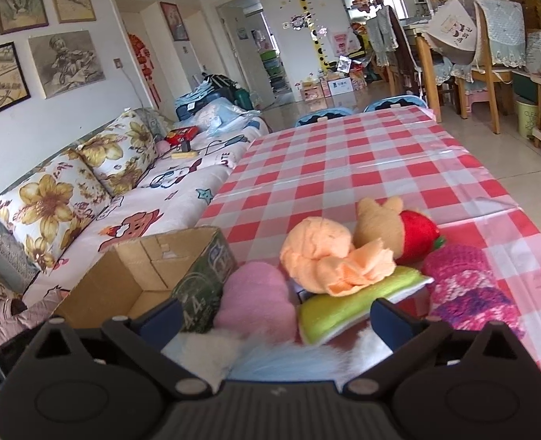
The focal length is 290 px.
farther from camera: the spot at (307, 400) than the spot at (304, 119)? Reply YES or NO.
NO
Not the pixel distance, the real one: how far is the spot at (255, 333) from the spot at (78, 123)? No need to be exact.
6 feet
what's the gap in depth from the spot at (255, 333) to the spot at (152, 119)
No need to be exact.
5 feet
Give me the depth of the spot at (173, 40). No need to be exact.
8 feet
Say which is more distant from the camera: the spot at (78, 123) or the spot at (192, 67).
the spot at (192, 67)
